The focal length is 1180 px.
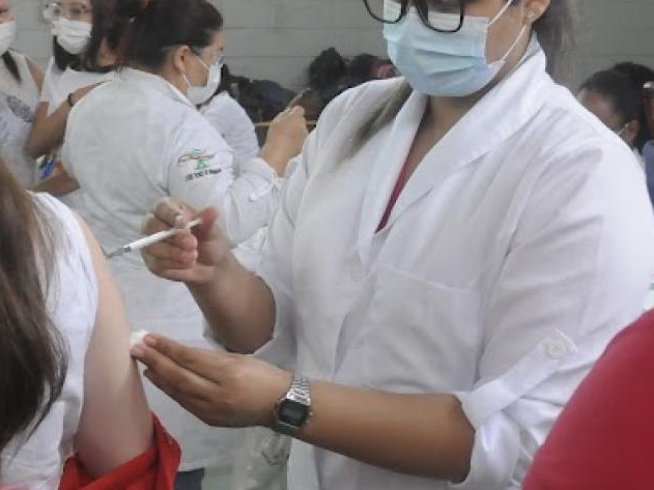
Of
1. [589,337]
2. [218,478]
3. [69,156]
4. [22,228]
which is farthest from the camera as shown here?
[218,478]

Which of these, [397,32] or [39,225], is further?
[397,32]

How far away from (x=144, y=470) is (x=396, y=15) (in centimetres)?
65

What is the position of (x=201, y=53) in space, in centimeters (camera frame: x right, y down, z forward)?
(-29, -44, 273)

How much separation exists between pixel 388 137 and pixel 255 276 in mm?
265

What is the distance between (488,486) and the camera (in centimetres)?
137

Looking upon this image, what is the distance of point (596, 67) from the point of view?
8.17 metres

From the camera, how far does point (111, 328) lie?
4.06 feet

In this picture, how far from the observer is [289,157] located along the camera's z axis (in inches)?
113

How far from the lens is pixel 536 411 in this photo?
1328 mm

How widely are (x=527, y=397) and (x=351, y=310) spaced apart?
0.86 feet

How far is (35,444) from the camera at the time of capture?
1193mm

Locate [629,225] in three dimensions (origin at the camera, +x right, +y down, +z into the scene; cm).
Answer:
(35, -2, 135)

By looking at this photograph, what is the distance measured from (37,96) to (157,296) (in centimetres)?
151

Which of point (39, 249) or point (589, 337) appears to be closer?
point (39, 249)

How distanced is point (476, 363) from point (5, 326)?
574 millimetres

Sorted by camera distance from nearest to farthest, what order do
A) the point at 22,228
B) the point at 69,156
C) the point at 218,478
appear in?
the point at 22,228, the point at 69,156, the point at 218,478

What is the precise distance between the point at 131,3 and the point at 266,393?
5.91ft

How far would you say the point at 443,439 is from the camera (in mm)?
1343

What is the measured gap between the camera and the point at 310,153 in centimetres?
171

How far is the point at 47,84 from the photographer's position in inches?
149

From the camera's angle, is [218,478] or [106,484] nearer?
[106,484]

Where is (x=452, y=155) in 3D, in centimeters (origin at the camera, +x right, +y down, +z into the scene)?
(15, -11, 145)
